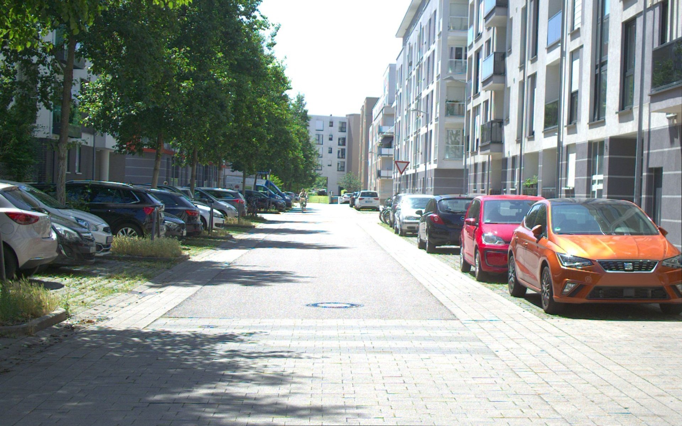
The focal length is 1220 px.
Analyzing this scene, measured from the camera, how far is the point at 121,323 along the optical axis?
45.5 feet

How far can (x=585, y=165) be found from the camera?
36251 millimetres

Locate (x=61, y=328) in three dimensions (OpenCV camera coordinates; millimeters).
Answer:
(-2993, 1286, 13150)

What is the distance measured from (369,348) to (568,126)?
2750cm

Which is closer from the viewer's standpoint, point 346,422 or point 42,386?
point 346,422

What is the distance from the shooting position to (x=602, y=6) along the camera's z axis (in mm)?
34497

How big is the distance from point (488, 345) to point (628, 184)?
20.5 m

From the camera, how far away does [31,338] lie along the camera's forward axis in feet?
39.5

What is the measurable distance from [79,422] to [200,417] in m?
0.81

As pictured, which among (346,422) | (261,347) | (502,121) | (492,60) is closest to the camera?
(346,422)

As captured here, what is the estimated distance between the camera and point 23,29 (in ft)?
48.0

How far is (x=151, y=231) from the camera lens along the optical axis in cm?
2730

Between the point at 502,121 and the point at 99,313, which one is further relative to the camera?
the point at 502,121

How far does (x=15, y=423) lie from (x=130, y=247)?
1697cm

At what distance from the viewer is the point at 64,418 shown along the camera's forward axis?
8152 millimetres

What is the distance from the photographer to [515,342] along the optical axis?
12.6m

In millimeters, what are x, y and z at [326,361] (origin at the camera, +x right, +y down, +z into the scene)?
(-111, 1377, 10993)

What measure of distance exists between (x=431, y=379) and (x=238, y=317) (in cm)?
526

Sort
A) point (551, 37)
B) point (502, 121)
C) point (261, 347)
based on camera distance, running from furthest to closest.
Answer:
point (502, 121) > point (551, 37) > point (261, 347)

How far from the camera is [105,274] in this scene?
2072 centimetres

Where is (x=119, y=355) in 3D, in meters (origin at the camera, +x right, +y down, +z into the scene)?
(-2.00, 1.33, 11.10)

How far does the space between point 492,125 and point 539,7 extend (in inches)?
521

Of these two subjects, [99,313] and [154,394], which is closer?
[154,394]
